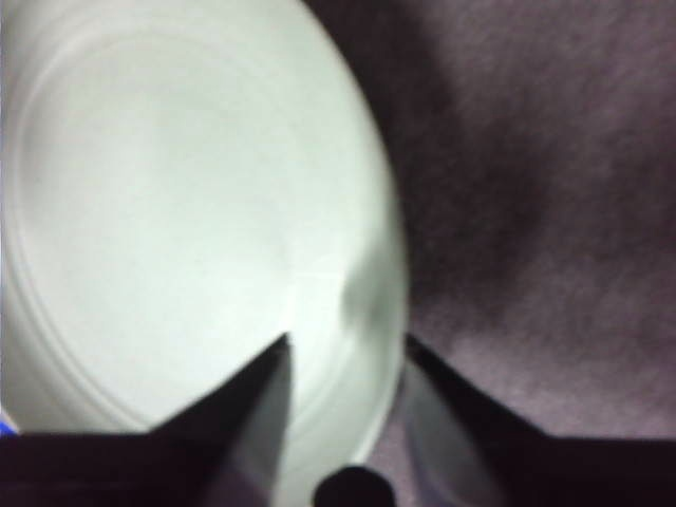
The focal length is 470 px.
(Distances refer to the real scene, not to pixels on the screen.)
the spot at pixel (x=172, y=370) / the spot at pixel (x=549, y=147) distance - 5.9 inches.
distance between the spot at pixel (x=448, y=412) and the spot at pixel (x=183, y=40) - 4.8 inches.
depth of the spot at pixel (x=549, y=147) - 4.6 inches.
